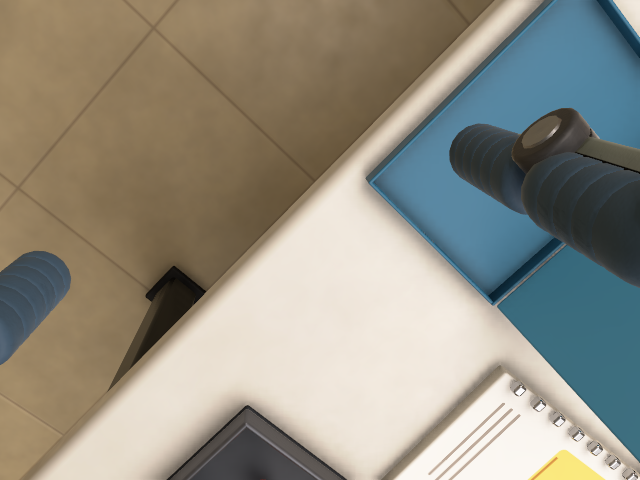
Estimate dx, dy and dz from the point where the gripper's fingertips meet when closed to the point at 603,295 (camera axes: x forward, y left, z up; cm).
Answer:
(26.3, -22.9, -1.8)

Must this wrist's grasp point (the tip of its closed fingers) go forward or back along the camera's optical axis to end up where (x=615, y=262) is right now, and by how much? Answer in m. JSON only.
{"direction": "back", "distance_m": 0.085}

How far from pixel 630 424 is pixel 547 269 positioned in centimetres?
13.3

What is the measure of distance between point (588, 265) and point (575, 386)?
9.8cm

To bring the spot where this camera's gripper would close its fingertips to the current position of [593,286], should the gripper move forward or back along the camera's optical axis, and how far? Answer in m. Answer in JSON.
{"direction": "forward", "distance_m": 0.270}

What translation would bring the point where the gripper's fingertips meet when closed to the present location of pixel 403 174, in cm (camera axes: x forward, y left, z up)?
(28.3, -7.6, 7.8)

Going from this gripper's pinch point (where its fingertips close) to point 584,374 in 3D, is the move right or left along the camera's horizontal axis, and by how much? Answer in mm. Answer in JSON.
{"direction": "right", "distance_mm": 207}

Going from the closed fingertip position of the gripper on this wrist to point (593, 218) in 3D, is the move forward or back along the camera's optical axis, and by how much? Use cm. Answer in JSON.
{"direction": "back", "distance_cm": 8.1}

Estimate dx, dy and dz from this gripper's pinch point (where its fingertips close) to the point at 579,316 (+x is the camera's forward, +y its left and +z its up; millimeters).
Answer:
(267, -212, -35)

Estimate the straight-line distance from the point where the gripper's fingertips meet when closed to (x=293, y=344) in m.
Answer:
0.340

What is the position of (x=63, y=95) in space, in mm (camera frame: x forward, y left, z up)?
(1110, 519, 292)

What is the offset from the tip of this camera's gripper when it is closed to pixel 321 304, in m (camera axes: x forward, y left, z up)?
(0.321, -0.009, -0.032)

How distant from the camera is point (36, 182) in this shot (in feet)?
3.817

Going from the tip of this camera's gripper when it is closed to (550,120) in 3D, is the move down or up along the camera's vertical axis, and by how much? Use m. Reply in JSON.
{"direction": "up", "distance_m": 0.049}

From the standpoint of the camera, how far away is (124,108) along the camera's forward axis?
1127 millimetres

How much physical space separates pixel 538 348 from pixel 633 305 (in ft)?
0.251

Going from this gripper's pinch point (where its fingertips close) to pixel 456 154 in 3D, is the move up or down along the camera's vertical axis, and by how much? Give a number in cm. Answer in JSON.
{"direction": "up", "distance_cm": 4.7}

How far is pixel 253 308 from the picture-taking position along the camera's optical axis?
482mm

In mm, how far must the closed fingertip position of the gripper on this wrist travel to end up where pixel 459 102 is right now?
321

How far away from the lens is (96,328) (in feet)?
4.214
